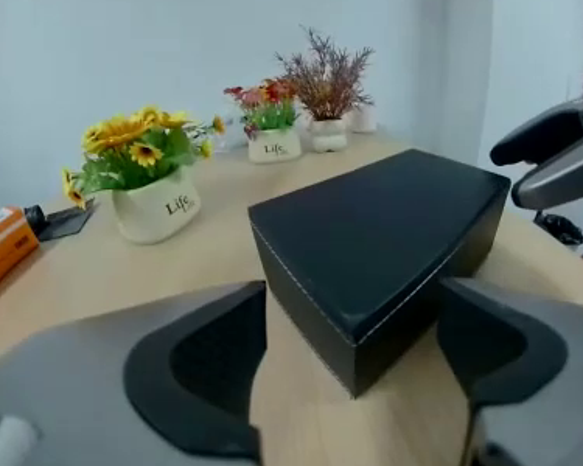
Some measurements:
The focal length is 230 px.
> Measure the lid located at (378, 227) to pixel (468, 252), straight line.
0.069 meters.
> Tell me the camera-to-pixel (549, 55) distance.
0.350 meters.
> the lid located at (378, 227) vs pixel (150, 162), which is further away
Pixel (150, 162).
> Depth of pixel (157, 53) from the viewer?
0.666 meters.
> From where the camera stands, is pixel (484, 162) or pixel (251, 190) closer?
Pixel (251, 190).
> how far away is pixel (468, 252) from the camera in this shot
0.124 meters.
